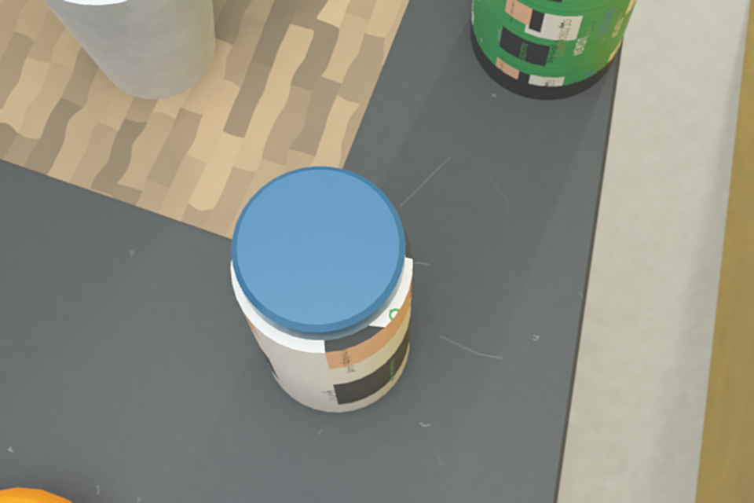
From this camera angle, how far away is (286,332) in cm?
39.1

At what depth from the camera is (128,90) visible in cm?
54.7

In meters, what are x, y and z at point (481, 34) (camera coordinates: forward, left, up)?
(0.531, -0.046, 0.094)

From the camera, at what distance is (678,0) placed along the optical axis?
4.141 ft

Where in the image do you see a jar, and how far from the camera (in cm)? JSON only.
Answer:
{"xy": [325, 285], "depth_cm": 38.4}

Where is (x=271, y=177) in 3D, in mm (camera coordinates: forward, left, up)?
(540, 47, 33)

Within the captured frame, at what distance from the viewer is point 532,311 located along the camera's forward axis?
521mm

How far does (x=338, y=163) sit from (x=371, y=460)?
131 millimetres

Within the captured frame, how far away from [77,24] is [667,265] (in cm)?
81.4

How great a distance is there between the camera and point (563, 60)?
0.512m

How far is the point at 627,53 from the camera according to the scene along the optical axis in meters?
1.245

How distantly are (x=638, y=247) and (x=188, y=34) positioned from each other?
761 millimetres

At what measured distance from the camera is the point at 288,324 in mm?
381

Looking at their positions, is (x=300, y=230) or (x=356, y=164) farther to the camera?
(x=356, y=164)

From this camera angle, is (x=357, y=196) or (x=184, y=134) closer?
(x=357, y=196)

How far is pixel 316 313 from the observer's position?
0.381m

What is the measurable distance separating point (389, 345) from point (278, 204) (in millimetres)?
72

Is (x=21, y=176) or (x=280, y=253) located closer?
(x=280, y=253)
